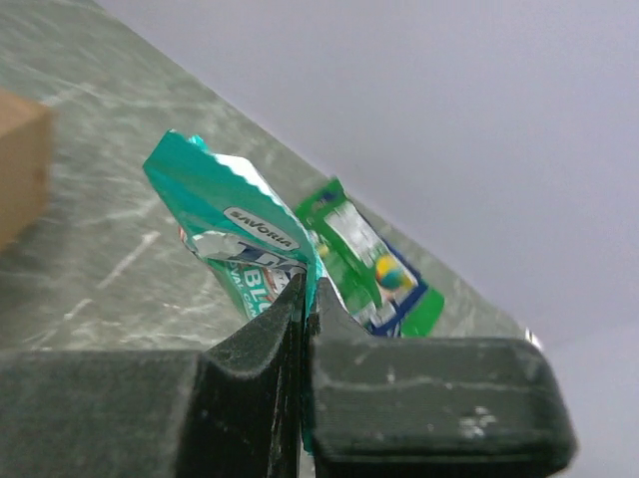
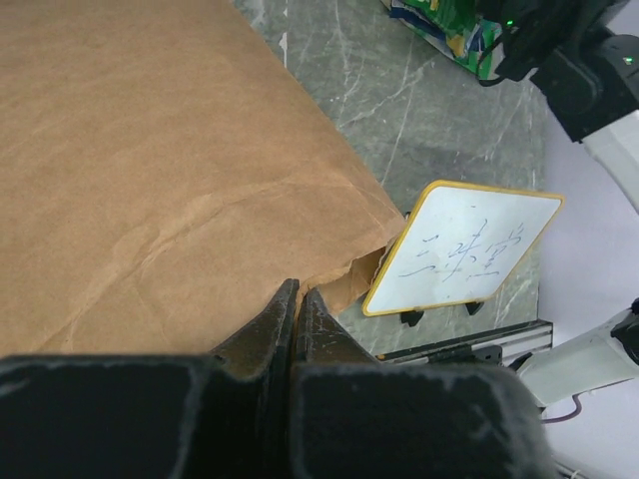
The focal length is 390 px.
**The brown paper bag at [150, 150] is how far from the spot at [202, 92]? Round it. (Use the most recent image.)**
The straight-line distance between the spot at [202, 92] and the brown paper bag at [150, 150] is 5 cm.

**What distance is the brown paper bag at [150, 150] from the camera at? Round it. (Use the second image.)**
Relative to the camera, the brown paper bag at [150, 150] sits at a depth of 19 cm.

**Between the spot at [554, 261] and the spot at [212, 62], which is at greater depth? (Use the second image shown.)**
Comparing the spot at [212, 62] and the spot at [554, 261], the more distant object is the spot at [554, 261].

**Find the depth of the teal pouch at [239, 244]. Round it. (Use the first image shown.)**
The distance between the lens and the teal pouch at [239, 244] is 15 cm.

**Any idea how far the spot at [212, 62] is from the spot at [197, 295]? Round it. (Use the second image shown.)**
The direct distance between the spot at [212, 62] and the spot at [197, 295] works out to 15 cm.

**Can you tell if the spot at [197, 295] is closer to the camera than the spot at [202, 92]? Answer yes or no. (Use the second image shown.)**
yes

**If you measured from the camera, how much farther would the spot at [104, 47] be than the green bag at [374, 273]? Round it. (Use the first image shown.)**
Depth-wise, the spot at [104, 47] exceeds the green bag at [374, 273] by 8 cm.

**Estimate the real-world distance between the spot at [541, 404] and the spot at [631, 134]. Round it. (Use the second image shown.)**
Between the spot at [541, 404] and the spot at [631, 134], the distance is 38 cm.

